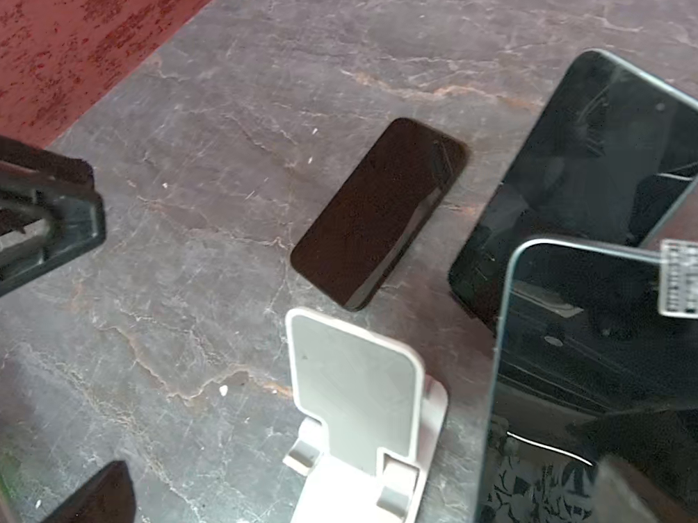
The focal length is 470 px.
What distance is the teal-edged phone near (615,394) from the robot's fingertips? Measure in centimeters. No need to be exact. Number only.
11
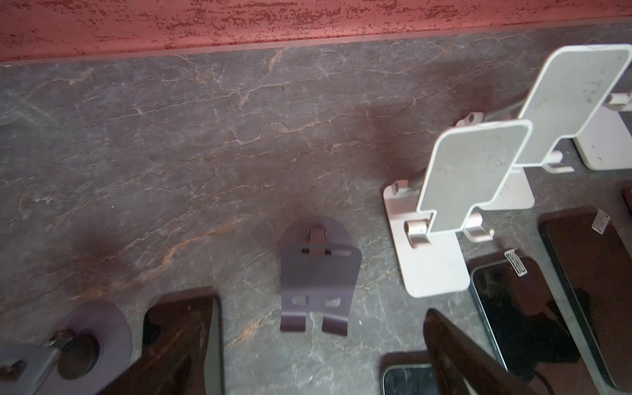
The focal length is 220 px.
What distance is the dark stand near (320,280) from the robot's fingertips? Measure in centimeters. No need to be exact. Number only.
8
